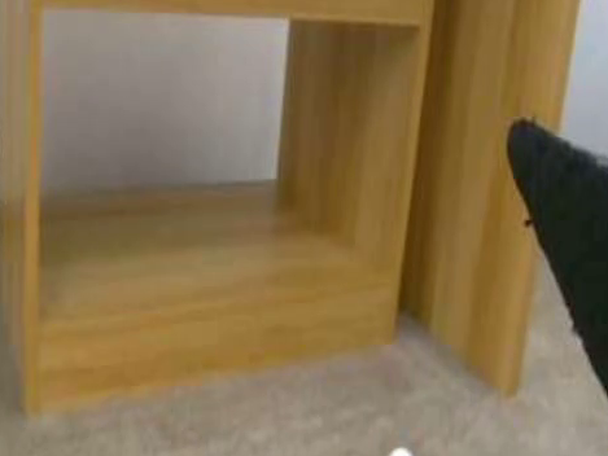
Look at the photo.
The distance from the camera to point column 371, row 5 is 90.4 cm.
The direct distance between point column 371, row 5 and point column 288, row 273 works out to 33.8 cm.
Point column 231, row 48 and point column 324, row 296 sit about 53.1 cm from each other.
Seen from the camera, point column 228, row 209 lies at a depth of 118.4 cm.
The distance between the camera and point column 254, row 140 comes out to 141.4 cm.
